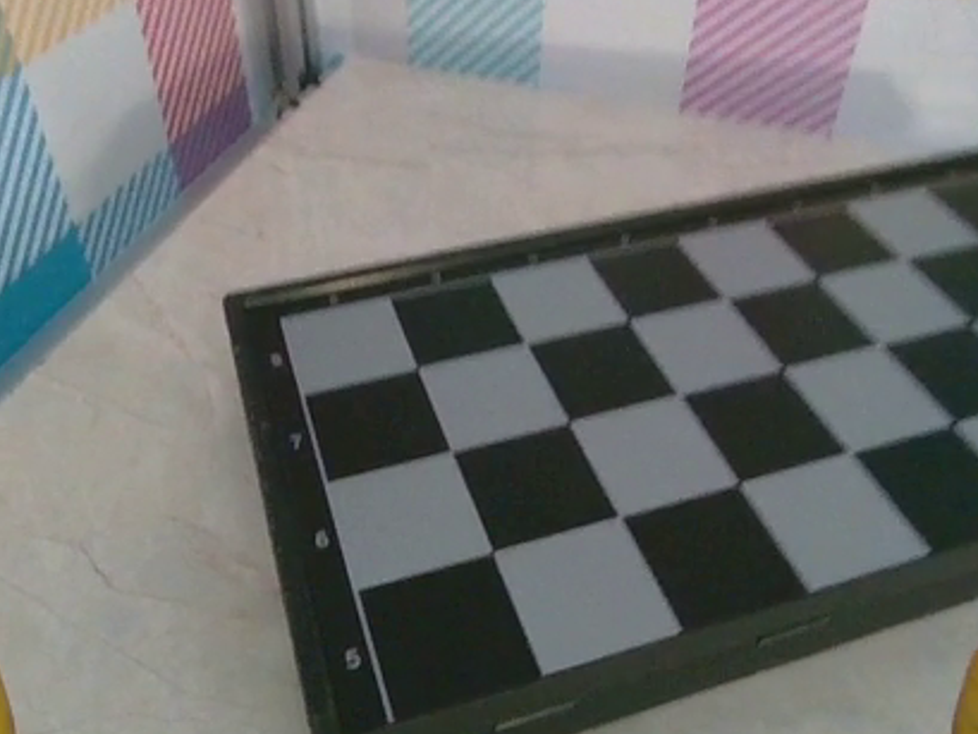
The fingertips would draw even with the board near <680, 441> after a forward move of 189 millimeters.
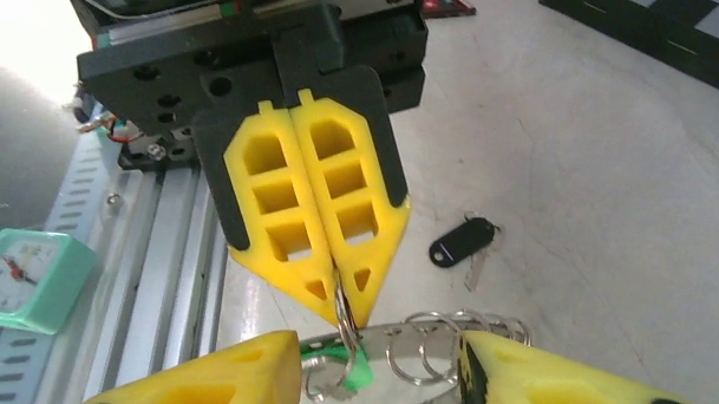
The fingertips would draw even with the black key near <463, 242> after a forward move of 195 millimeters.
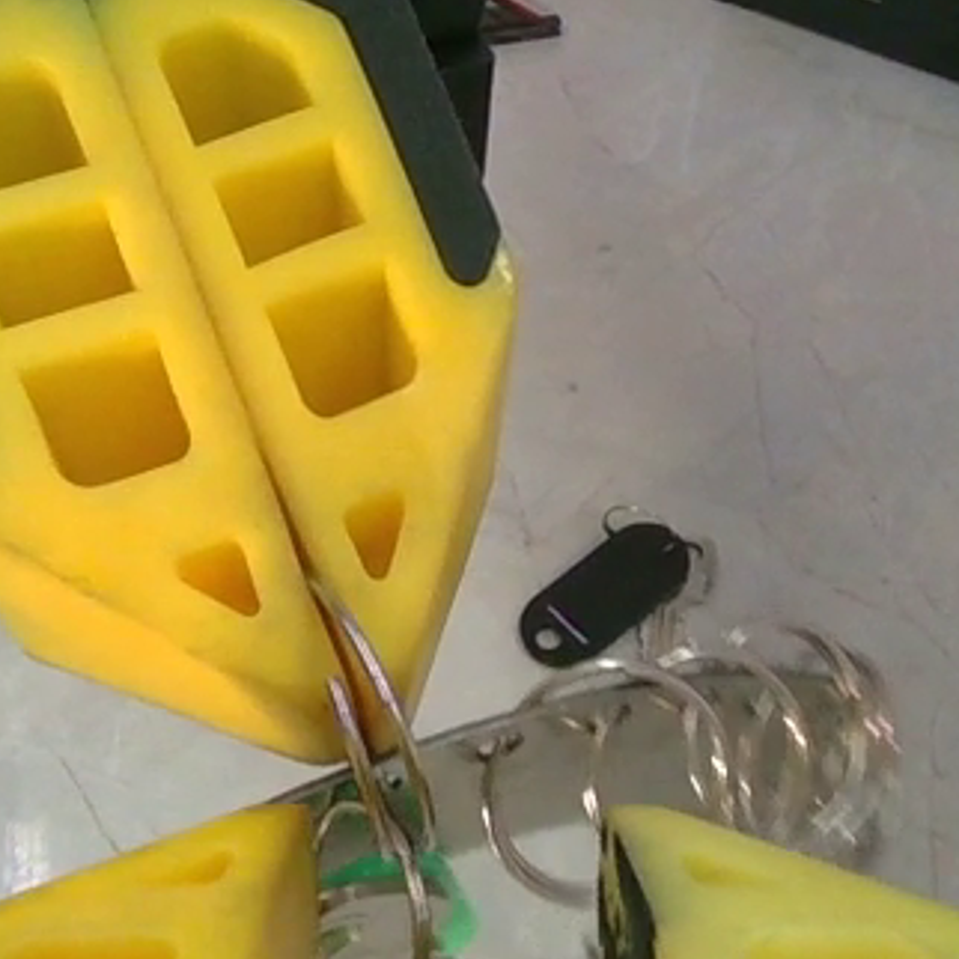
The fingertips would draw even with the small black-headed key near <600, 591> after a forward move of 174 millimeters.
